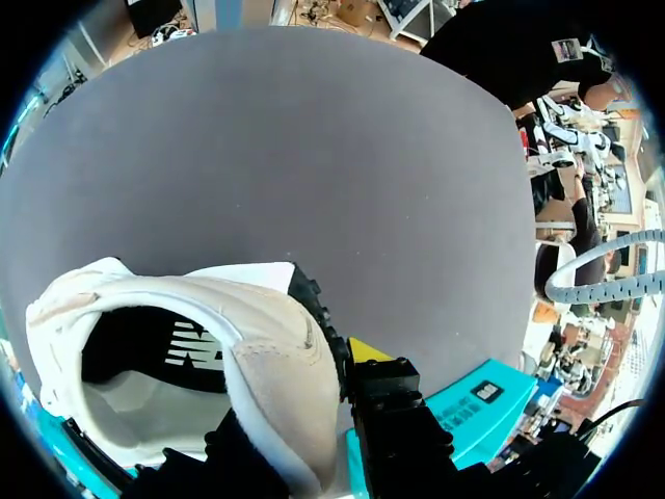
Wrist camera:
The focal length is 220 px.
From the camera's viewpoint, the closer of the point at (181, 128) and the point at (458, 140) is the point at (181, 128).
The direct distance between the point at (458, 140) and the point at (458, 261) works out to 0.206 m.
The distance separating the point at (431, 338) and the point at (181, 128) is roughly 0.438 m.
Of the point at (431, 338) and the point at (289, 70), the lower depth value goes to the point at (289, 70).
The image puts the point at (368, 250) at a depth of 0.251 m.
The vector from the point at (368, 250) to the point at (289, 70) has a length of 0.256 m.
